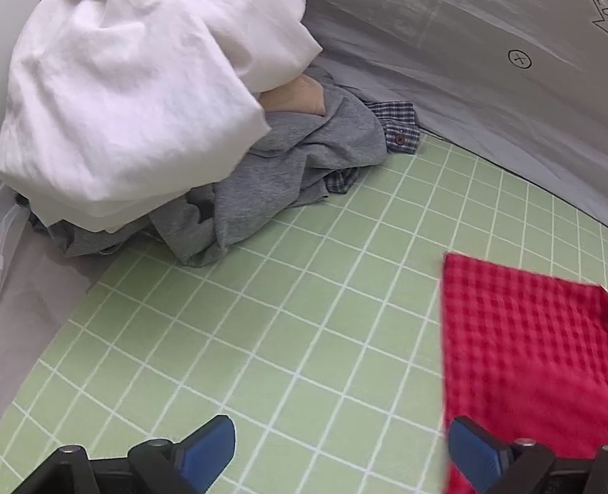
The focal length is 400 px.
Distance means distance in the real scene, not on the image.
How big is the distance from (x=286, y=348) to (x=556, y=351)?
0.237m

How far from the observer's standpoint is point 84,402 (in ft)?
0.886

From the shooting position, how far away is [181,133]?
0.220 metres

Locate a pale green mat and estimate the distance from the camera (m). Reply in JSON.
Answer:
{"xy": [288, 322], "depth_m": 0.323}

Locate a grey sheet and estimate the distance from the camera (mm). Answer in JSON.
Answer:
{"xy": [531, 97], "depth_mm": 419}

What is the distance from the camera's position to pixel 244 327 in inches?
12.59

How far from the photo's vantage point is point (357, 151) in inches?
16.66

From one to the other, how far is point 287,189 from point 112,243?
0.172 meters

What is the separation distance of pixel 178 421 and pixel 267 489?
0.083 metres

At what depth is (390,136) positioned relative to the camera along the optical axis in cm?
48.3

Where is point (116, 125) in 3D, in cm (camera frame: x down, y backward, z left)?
(-7.9, -22.2, 11.5)

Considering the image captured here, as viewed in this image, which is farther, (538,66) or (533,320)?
(538,66)

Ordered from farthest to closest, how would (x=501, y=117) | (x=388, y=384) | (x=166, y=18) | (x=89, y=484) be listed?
(x=501, y=117) → (x=388, y=384) → (x=166, y=18) → (x=89, y=484)

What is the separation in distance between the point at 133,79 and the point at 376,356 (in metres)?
0.270

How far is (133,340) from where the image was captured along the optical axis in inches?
12.16

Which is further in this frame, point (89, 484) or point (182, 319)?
point (182, 319)

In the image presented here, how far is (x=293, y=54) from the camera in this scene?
0.979 feet

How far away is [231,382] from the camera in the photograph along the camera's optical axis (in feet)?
0.941

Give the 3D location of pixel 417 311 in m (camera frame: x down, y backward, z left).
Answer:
(0.054, -0.332, -0.097)
